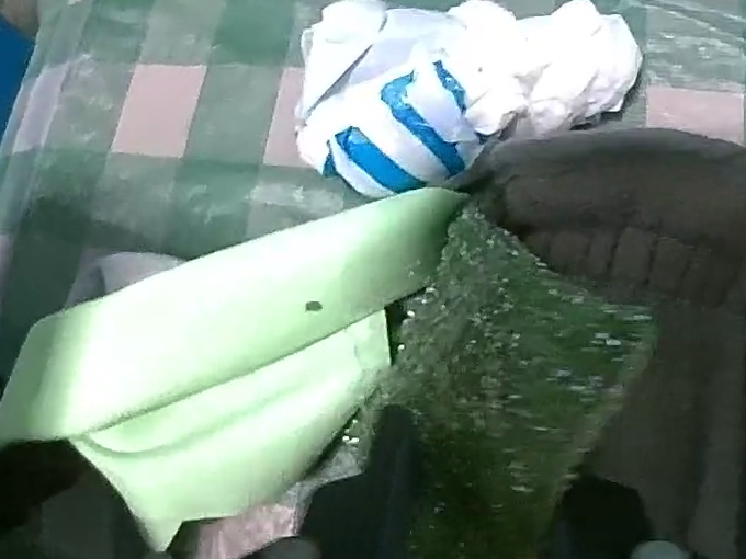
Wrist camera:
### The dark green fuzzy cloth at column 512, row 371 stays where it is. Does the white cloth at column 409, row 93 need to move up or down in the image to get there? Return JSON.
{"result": "down"}

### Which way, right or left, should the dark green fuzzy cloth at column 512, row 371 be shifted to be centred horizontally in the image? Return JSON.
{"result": "left"}

